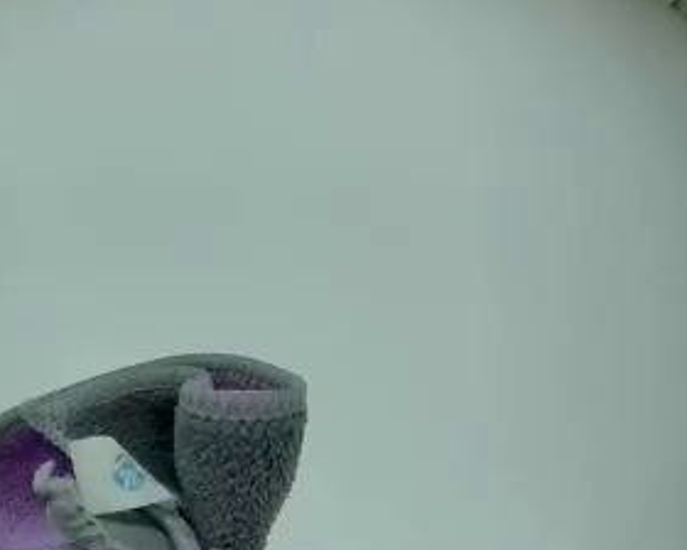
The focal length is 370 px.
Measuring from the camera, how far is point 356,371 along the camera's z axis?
0.64m

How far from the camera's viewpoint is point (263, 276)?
0.63 meters

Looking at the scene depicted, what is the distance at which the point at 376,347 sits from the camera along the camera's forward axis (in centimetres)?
65.7

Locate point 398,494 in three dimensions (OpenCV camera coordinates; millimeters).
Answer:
(120, 378, 604)

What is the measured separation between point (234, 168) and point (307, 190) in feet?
0.46

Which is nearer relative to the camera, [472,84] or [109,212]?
[109,212]

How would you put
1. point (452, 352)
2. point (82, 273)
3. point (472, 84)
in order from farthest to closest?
point (472, 84) > point (452, 352) > point (82, 273)

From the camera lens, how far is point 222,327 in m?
0.59

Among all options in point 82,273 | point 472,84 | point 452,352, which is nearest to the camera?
point 82,273

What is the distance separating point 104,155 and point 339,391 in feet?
2.04

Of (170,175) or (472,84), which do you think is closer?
(170,175)

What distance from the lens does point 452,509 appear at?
2.052 ft

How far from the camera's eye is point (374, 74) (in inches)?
32.14

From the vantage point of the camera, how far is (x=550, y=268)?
810 mm

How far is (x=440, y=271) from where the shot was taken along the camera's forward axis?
729mm

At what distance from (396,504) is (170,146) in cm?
78.1

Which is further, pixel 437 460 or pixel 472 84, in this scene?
pixel 472 84

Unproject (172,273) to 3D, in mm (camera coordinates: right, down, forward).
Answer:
(-285, -12, 593)

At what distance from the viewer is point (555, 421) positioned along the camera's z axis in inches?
28.79

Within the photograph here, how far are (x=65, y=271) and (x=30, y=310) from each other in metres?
0.10

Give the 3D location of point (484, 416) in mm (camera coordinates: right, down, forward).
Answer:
(277, 249, 685)

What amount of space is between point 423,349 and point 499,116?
1.879 ft

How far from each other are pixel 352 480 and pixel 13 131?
38.34 inches
